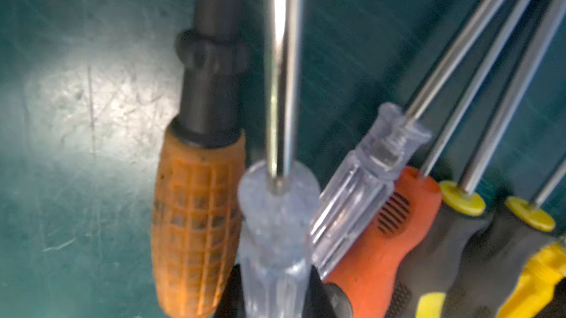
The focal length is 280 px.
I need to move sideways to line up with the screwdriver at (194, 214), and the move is 0.02 m to the left.
